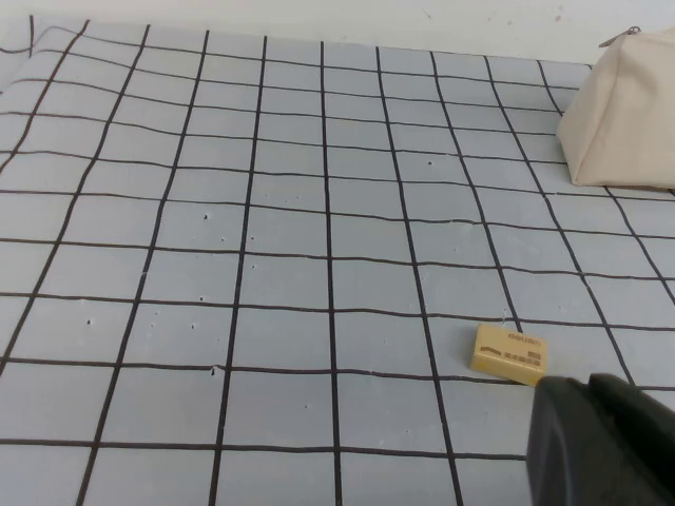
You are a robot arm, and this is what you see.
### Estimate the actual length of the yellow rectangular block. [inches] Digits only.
1.3

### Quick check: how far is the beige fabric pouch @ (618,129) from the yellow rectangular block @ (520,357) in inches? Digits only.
7.4

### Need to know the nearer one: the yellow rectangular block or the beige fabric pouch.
yellow rectangular block

